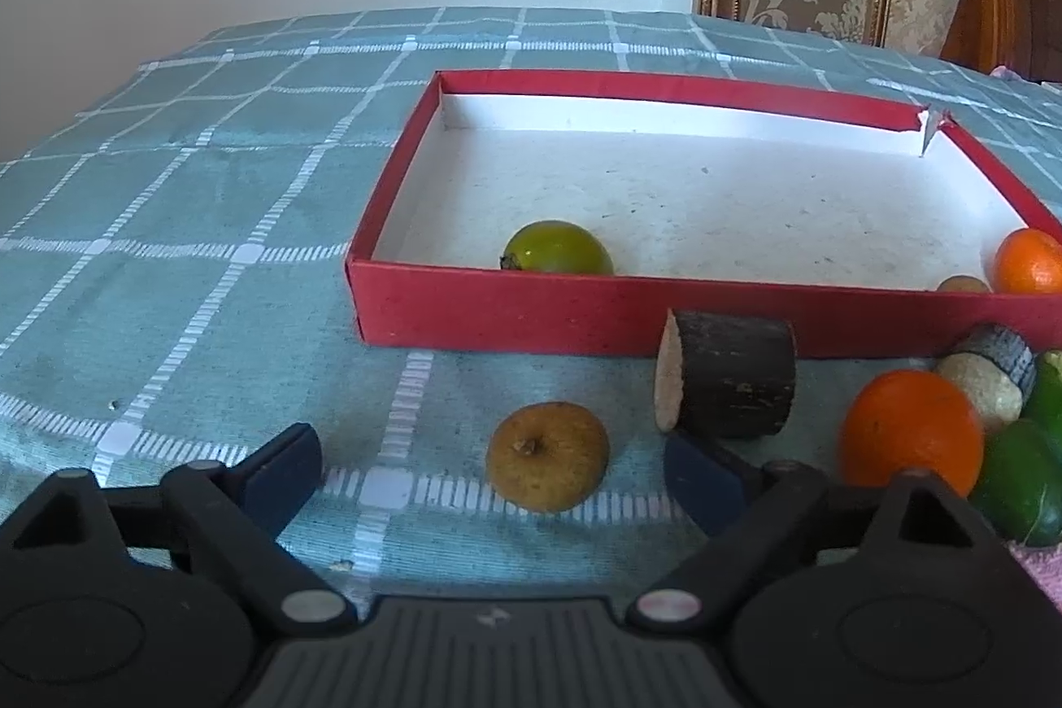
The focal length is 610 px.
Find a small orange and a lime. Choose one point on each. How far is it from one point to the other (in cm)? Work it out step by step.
Small orange: pixel (912, 417), depth ≈ 12.3 cm
Lime: pixel (541, 245), depth ≈ 18.5 cm
Difference across the image ≈ 10.1 cm
Depth difference = 18.5 - 12.3 = 6.2 cm
Straight-line distance = √(difference across the image² + depth difference²) = √(10.1² + 6.2²) = 11.9 cm
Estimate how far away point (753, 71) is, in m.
0.449
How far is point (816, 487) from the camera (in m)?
0.085
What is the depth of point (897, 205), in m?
0.270
